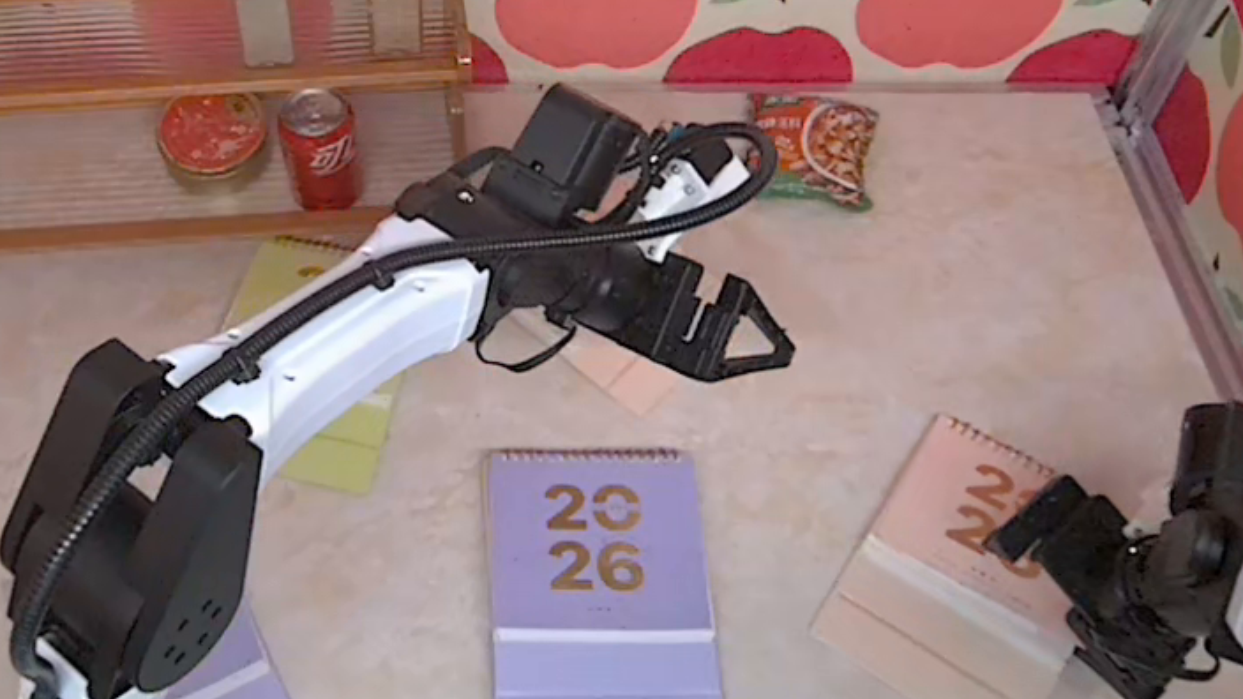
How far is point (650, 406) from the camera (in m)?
1.010
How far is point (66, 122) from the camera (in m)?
1.187
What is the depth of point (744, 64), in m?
1.238
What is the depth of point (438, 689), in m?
0.874
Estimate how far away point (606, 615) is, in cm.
88.2
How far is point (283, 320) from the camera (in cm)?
58.1
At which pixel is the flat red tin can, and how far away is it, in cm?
(210, 140), 112.8 cm
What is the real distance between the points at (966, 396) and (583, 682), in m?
0.396
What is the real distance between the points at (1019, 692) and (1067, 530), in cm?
13.7
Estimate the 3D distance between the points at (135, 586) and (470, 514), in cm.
46.0
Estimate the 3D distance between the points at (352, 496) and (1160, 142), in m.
0.861
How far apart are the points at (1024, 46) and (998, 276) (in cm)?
26.3
